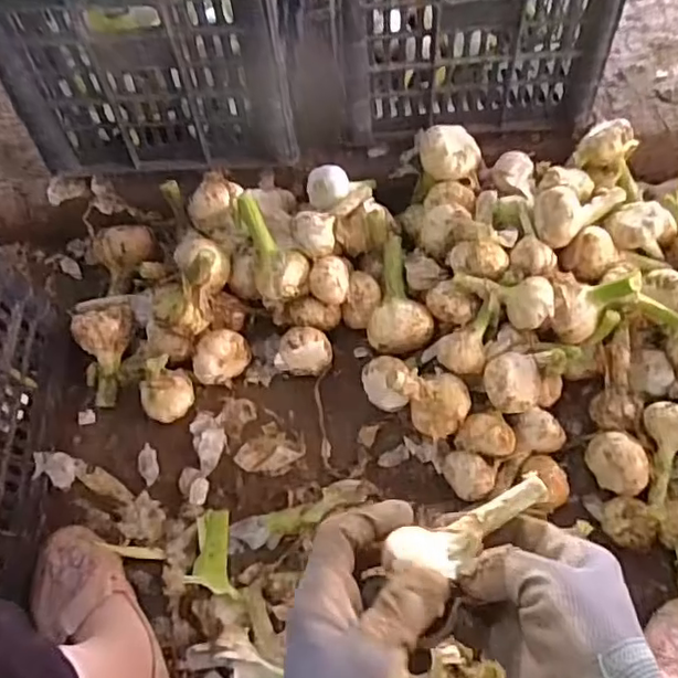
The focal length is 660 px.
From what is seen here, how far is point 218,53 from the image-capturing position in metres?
0.660

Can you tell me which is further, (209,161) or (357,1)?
(209,161)

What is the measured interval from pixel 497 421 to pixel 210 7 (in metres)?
0.476

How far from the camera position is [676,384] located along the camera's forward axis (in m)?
0.662

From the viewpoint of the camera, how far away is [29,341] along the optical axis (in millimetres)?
691

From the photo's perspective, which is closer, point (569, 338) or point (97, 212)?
point (569, 338)

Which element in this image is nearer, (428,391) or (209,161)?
(428,391)

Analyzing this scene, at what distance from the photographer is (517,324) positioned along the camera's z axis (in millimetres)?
652

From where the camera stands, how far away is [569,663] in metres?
0.286

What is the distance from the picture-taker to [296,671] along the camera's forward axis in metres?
0.308

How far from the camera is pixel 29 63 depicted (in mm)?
673

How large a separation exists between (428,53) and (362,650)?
599 mm

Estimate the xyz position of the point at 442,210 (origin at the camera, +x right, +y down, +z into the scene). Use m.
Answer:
(0.108, -0.134, 0.692)

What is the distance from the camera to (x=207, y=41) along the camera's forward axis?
2.119 feet

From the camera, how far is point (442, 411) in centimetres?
64.3

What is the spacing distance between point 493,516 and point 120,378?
0.494 meters

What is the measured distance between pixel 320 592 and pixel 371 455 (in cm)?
36.6

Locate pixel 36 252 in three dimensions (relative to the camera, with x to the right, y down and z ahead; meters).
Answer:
(-0.367, -0.105, 0.805)

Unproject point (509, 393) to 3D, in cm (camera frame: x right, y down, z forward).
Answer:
(16.2, 5.2, 62.9)

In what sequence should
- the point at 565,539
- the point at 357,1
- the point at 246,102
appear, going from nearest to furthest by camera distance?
the point at 565,539, the point at 357,1, the point at 246,102

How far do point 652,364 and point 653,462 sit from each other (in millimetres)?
98

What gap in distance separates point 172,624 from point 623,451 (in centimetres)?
46.0

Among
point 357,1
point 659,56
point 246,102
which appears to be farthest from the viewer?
point 659,56
